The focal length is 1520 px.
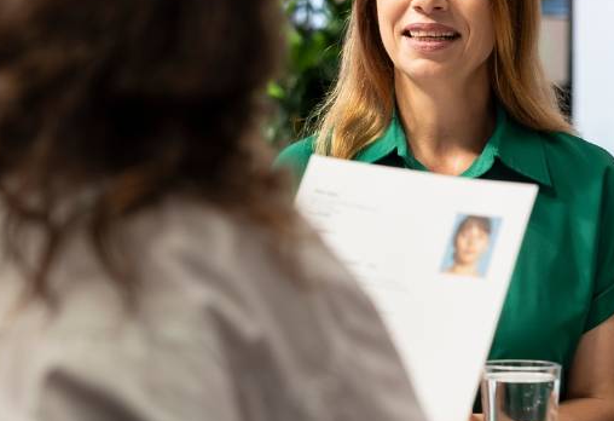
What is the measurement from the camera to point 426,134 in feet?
7.13

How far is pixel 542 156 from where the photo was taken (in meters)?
2.11

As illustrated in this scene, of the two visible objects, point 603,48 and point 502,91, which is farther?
point 603,48

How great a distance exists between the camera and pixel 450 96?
7.03 ft

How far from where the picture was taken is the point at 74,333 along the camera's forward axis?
2.82 feet

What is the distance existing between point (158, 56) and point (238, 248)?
0.41 ft

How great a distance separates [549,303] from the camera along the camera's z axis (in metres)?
2.02

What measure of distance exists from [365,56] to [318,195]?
0.70m

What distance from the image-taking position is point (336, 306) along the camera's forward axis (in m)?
0.95

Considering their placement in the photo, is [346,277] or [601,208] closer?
[346,277]

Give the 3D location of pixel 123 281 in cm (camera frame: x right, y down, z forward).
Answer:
(-11, 4, 87)

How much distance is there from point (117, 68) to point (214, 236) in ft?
0.38

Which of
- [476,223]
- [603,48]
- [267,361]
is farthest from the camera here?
[603,48]

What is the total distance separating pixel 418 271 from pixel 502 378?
0.70 feet

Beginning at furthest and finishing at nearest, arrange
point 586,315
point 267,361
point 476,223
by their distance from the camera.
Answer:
point 586,315 > point 476,223 > point 267,361

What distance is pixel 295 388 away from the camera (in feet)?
2.99

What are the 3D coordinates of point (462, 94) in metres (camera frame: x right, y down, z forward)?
(0.22, -0.16, 2.15)

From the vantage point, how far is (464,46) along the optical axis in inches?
82.2

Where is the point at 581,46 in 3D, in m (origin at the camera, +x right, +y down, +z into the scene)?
(1.19, -0.71, 6.63)

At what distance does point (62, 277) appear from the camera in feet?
2.90

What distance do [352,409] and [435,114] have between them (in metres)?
1.26

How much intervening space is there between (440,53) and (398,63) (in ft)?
0.24
